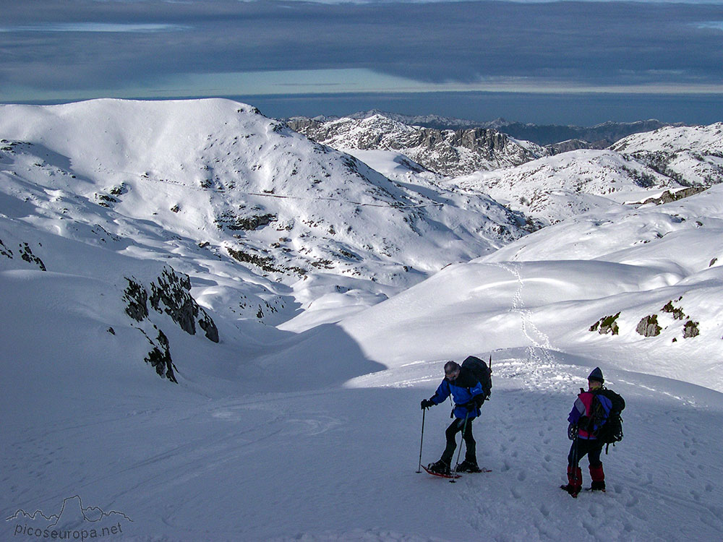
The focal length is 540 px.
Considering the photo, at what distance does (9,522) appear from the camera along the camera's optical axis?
25.6 feet

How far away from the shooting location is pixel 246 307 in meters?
62.3

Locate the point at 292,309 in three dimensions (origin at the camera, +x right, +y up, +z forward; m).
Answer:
(-10.14, -5.68, 79.25)

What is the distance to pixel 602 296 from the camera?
109 feet

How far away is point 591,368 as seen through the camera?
17156 mm

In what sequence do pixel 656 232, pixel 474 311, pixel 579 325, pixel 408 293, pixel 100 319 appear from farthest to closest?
pixel 656 232 > pixel 408 293 > pixel 474 311 > pixel 579 325 > pixel 100 319

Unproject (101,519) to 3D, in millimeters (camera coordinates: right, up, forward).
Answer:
(-3634, -3483, 7547)

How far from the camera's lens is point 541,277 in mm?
36656

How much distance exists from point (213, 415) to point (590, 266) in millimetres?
30936

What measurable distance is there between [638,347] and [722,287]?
4809 millimetres

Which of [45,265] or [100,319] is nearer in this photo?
[100,319]

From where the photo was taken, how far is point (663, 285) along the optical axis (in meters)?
32.5

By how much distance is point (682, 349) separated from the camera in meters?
20.8

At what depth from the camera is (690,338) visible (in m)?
21.0

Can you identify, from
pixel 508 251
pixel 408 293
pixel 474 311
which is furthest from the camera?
pixel 508 251

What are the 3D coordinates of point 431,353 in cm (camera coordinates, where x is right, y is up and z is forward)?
(349, -414, 2698)

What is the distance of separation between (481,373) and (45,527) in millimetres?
6590

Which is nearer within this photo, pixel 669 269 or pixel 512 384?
pixel 512 384

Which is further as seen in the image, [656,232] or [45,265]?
[656,232]

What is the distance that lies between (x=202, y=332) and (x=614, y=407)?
31.5 metres

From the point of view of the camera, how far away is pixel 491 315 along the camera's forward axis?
99.0 ft

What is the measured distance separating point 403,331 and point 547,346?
980 cm

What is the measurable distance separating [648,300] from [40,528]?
86.5 ft
